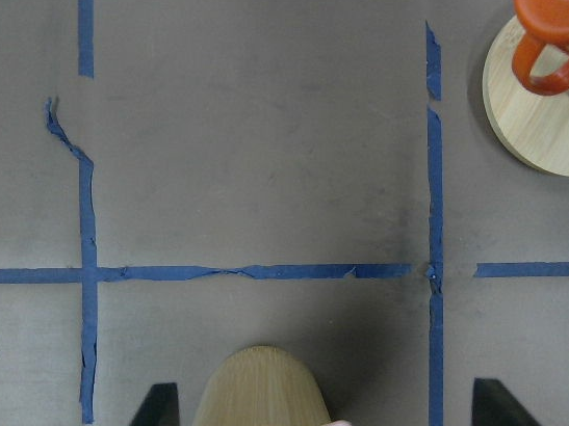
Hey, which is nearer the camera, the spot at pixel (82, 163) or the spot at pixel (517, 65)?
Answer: The spot at pixel (517, 65).
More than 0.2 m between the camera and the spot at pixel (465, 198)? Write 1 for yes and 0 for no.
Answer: 1
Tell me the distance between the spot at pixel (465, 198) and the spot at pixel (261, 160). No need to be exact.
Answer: About 0.14 m.
